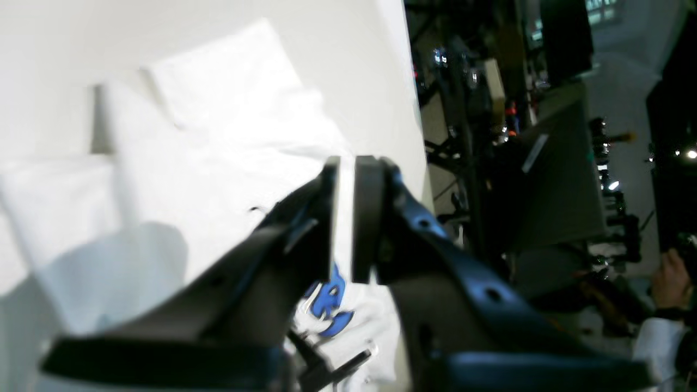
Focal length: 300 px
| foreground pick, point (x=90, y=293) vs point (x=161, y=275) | point (x=90, y=293) |
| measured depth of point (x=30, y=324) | 183 millimeters |
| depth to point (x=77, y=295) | 200 millimeters |
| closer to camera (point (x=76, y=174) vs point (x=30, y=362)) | point (x=30, y=362) |
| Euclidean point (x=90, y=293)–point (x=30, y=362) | 47 millimeters |
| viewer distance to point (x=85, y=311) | 202 millimeters |
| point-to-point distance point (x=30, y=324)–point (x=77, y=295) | 27 millimeters |
